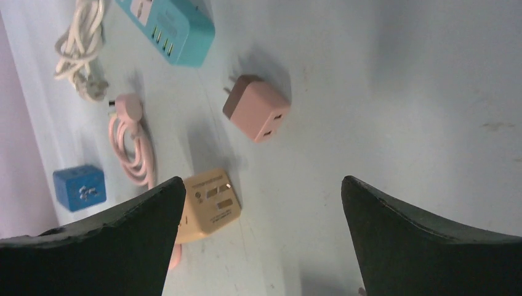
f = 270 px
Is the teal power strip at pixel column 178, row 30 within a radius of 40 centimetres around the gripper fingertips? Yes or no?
yes
